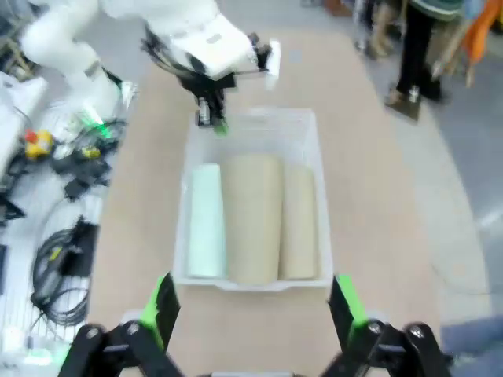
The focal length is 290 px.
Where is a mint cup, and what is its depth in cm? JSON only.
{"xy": [208, 220], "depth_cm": 38.3}
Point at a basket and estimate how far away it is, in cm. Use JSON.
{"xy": [251, 125], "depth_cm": 48.7}
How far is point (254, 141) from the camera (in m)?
0.548
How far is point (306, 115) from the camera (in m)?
0.459
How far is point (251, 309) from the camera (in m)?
0.406
